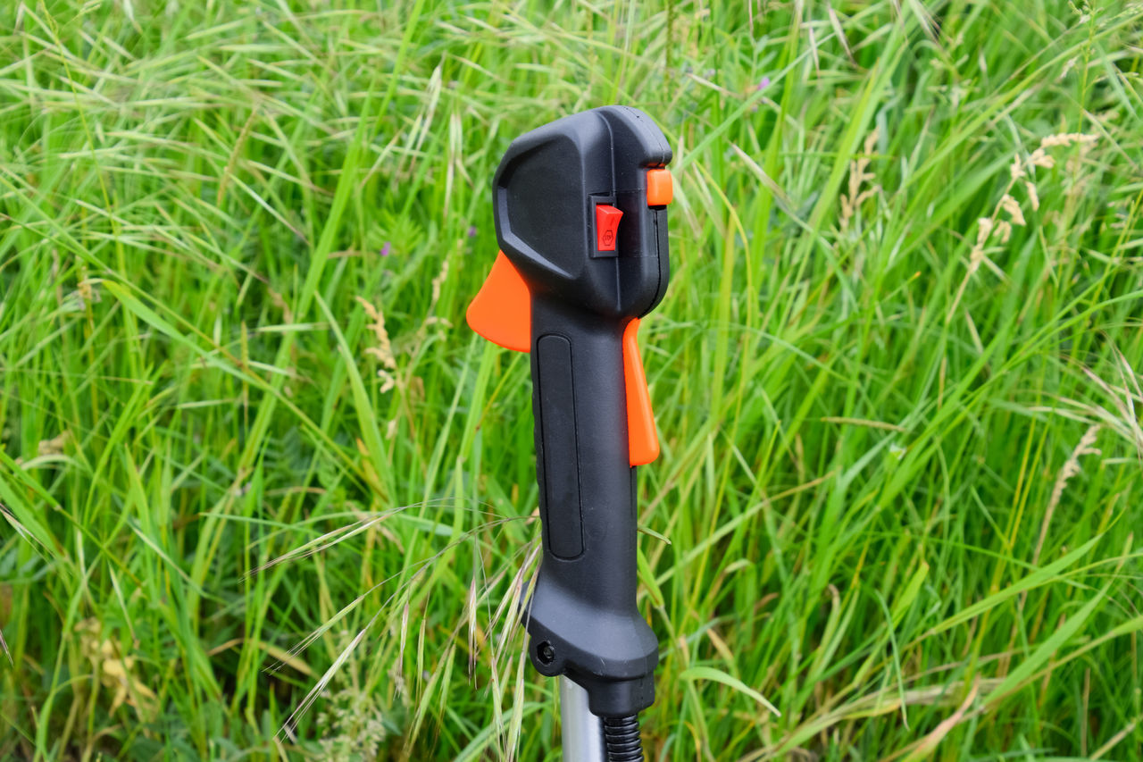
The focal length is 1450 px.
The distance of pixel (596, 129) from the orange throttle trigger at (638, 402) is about 9.4 cm.
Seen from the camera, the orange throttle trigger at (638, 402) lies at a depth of 49.8 cm.
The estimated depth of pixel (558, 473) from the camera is 50.0 cm.
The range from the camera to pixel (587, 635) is 49.7 cm.
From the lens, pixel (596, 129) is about 46.9 cm away.
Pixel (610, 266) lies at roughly 47.6 cm from the camera.
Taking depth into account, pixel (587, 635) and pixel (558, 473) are 5.6 cm apart.
